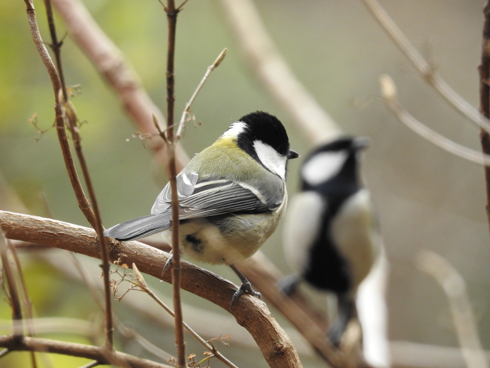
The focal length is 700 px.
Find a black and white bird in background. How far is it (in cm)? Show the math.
Location: (332, 228)
Edge pixels: (331, 340), (335, 140)
Size in pixels = √((335 − 331)² + (340 − 140)²) = 200 px
Real size ≈ 11.0 cm
Distance = focal length × real size / size in pixels = 700 × 11.0 / 200 = 38.5 cm
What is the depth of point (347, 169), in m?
0.390
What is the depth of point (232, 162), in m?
0.272
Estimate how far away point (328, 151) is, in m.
0.392
